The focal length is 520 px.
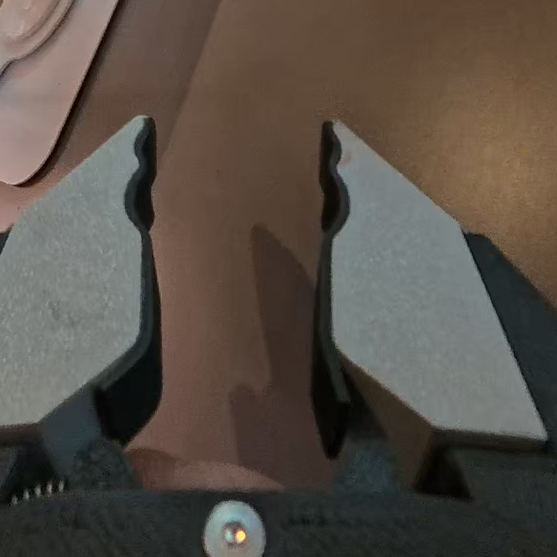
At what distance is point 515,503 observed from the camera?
2.54 inches

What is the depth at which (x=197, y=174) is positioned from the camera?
0.643 feet

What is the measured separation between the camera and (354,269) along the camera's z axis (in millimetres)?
88

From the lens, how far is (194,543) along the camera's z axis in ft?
0.18

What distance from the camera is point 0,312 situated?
0.08 m

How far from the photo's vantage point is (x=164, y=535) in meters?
0.06

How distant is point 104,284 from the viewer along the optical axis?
8.2cm
